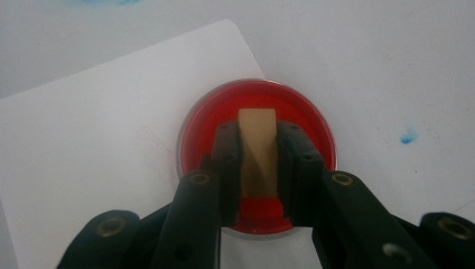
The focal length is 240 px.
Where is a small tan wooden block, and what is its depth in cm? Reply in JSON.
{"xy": [258, 123], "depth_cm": 9.6}
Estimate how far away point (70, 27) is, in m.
0.14
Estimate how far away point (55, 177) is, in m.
0.12
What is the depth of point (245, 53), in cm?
14.8
